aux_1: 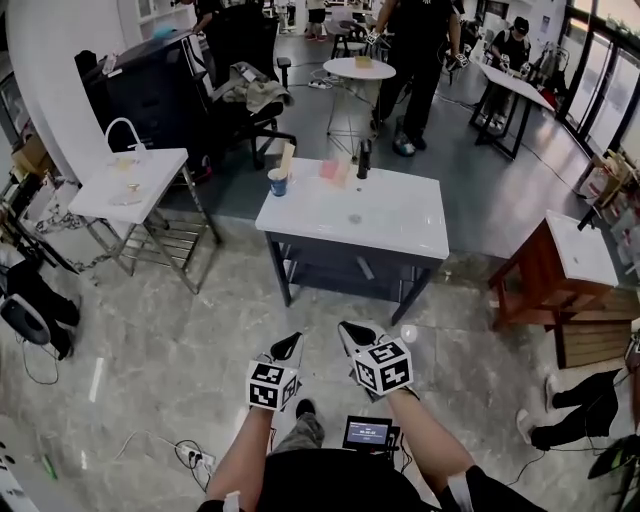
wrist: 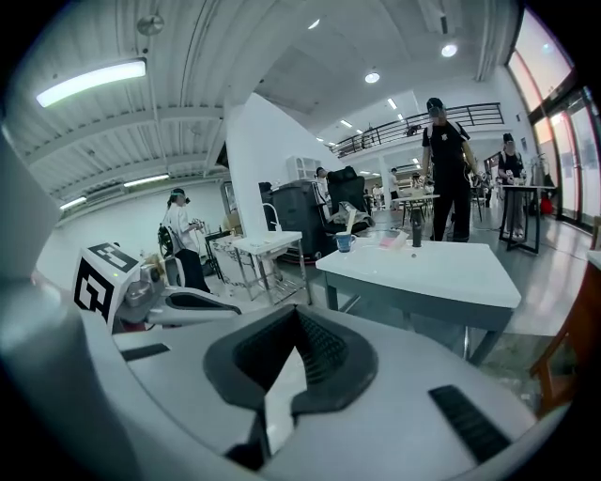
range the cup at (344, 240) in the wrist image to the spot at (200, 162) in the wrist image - 14.7 ft
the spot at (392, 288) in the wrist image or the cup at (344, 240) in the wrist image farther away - The cup at (344, 240) in the wrist image
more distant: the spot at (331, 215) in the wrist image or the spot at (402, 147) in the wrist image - The spot at (402, 147) in the wrist image
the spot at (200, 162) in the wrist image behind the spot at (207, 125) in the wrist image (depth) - 4.4 ft
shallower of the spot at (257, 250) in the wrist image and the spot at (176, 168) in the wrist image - The spot at (257, 250) in the wrist image
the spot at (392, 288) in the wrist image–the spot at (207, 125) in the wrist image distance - 10.9 ft
